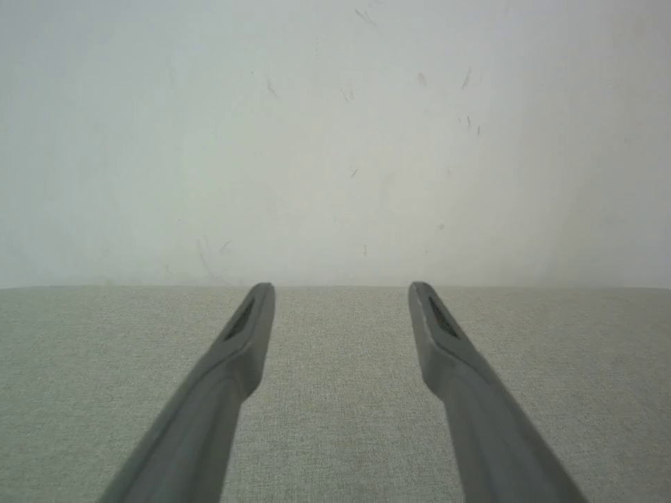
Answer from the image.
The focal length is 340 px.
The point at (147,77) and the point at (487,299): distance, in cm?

Looks like 51 centimeters.

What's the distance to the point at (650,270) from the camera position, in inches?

I'd estimate 25 inches.

